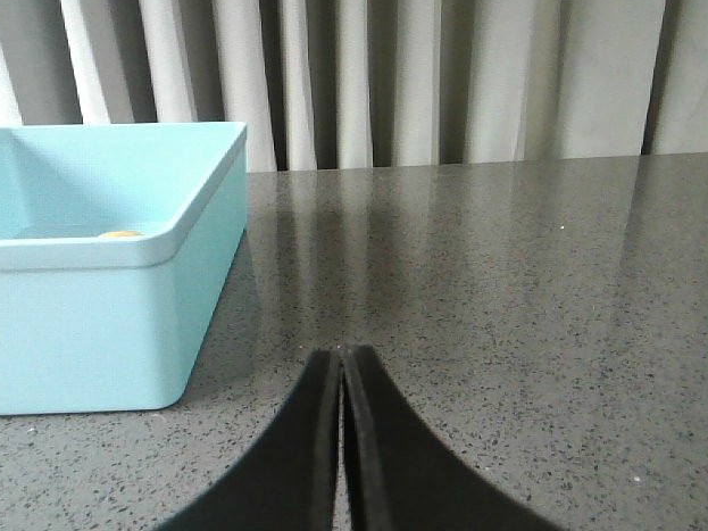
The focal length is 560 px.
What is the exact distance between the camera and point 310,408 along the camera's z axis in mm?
88

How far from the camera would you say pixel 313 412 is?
0.087 m

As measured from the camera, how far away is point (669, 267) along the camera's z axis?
458 mm

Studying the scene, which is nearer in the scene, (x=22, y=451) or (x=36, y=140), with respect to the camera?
(x=22, y=451)

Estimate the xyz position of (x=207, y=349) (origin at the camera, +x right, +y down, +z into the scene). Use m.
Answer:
(-0.098, 0.056, 0.375)

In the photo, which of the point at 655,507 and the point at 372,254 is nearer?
the point at 655,507

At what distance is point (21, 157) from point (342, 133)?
38.4 cm

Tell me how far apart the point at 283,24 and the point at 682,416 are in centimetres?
61.0

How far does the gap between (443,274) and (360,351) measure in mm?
362

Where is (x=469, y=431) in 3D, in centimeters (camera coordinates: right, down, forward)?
(6.0, 8.5, 29.3)

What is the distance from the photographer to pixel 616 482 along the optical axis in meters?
0.270

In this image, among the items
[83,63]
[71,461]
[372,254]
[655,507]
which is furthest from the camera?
[83,63]

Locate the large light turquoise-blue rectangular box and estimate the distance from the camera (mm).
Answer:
[93, 324], 282 mm

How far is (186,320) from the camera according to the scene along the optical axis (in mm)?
325

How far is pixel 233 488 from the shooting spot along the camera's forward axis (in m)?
0.069

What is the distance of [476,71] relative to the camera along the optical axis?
0.732 m

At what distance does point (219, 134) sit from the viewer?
1.764 feet

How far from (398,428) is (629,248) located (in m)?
0.476
